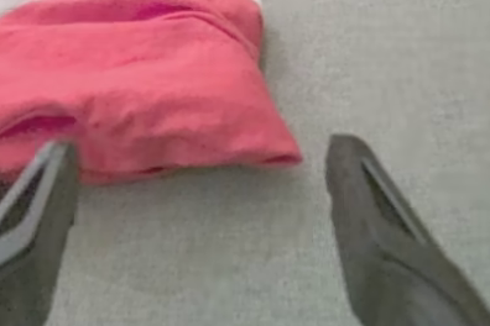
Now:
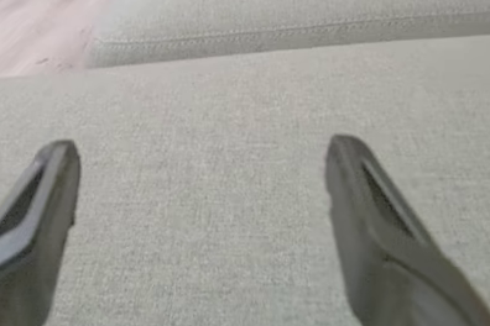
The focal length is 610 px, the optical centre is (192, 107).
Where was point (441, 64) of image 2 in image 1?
out of view
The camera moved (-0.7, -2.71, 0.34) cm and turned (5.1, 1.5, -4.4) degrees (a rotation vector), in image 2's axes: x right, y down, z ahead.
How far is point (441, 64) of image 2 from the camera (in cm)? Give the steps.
In image 1: out of view, so can't triangulate
Estimated depth ≈ 39.3 cm
